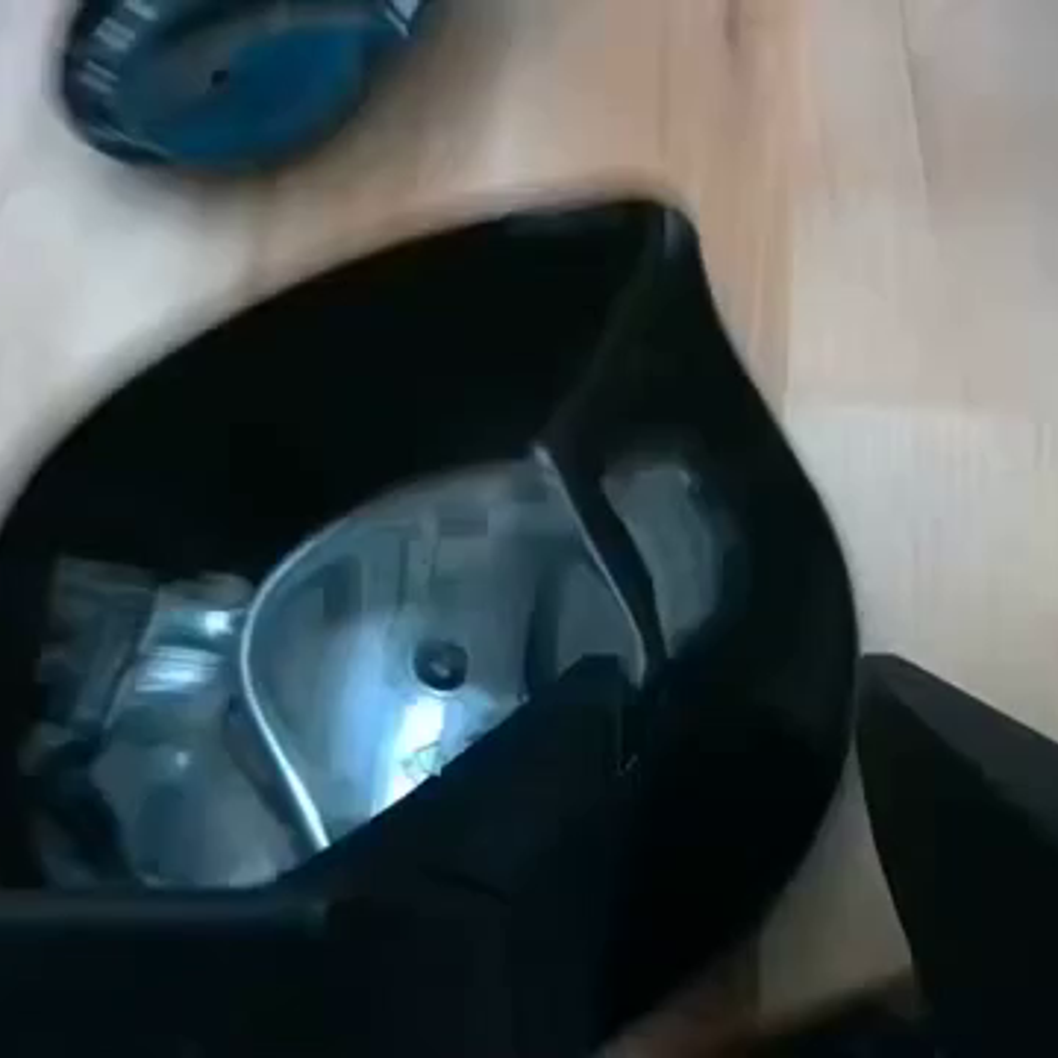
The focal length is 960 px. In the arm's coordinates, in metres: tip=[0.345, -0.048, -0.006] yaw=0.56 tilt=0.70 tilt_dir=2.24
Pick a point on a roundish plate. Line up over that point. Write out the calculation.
Roundish plate: at (421, 592)
Going straight down, the gripper lands at: (747, 704)
Offset right in the picture ≈ -0.039 m
Offset up in the picture ≈ 0.014 m
Picture right, in the arm's axes = (cos(yaw), sin(yaw)) = (cos(0.56), sin(0.56)) = (0.847, 0.531)
Picture up, in the arm's axes = (-sin(yaw), cos(yaw)) = (-0.531, 0.847)
Move = offset right · picture right + offset up · picture up = -0.039 · (0.847, 0.531) + 0.014 · (-0.531, 0.847) = (-0.040, -0.009) m
Goal = tip + move = (0.345, -0.048) + (-0.040, -0.009) = (0.305, -0.057) m
Distance to move = √((-0.040)² + (-0.009)²) = 0.041 m
Lined up before moving (within 0.02 m)? 0.041 ≥ 0.02, so no
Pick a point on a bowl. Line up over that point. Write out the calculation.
Bowl: at (568, 777)
Going straight down, the gripper lands at: (747, 704)
Offset right in the picture ≈ -0.014 m
Offset up in the picture ≈ -0.013 m
Picture right, in the arm's axes = (cos(yaw), sin(yaw)) = (cos(0.56), sin(0.56)) = (0.847, 0.531)
Picture up, in the arm's axes = (-sin(yaw), cos(yaw)) = (-0.531, 0.847)
Move = offset right · picture right + offset up · picture up = -0.014 · (0.847, 0.531) + (-0.013) · (-0.531, 0.847) = (-0.005, -0.018) m
Goal = tip + move = (0.345, -0.048) + (-0.005, -0.018) = (0.340, -0.066) m
Distance to move = √((-0.005)² + (-0.018)²) = 0.019 m
Lined up before moving (within 0.02 m)? 0.019 < 0.02, so yes
